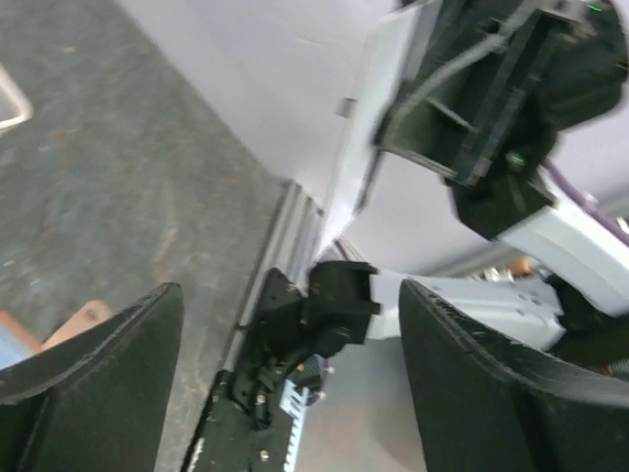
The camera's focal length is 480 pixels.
Could you estimate how far the point at x=417, y=311 is from the camera?
A. 22 cm
B. 7 cm
C. 13 cm
D. 4 cm
C. 13 cm
closest to cam between the point at x=80, y=204 and the point at x=295, y=154?
A. the point at x=295, y=154
B. the point at x=80, y=204
B. the point at x=80, y=204
What's the depth to the point at x=474, y=155?
A. 23 cm
B. 16 cm
A. 23 cm
